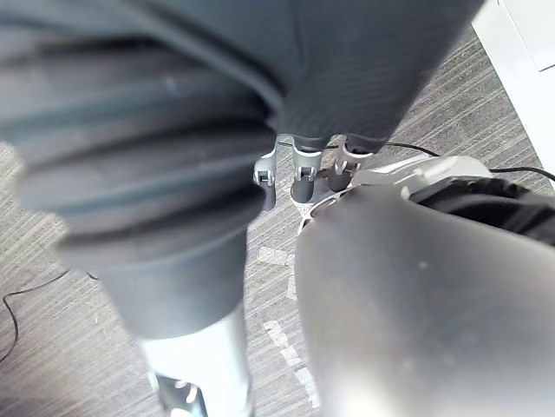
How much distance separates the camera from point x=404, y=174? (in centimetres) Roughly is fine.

19 centimetres

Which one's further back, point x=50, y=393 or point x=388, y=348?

Point x=50, y=393

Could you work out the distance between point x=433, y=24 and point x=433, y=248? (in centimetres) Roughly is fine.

8 centimetres

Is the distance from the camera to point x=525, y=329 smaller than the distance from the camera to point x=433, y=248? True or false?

True

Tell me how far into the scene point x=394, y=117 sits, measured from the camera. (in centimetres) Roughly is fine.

9 centimetres

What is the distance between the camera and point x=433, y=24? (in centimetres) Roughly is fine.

5 centimetres

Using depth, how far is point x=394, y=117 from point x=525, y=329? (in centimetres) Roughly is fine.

8 centimetres

